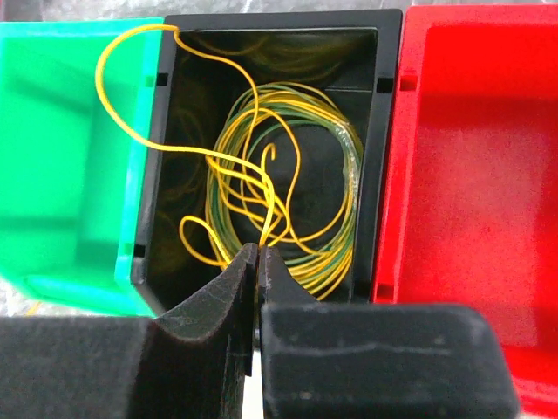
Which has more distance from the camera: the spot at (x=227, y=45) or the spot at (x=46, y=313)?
the spot at (x=46, y=313)
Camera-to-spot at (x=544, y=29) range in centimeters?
15.2 cm
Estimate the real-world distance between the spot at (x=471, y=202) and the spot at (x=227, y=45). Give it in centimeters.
16.5 cm
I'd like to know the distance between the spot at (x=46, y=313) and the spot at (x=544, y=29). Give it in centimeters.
37.2 cm
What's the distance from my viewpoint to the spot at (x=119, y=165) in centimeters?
29.2 cm
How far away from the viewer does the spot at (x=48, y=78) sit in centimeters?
25.4 cm
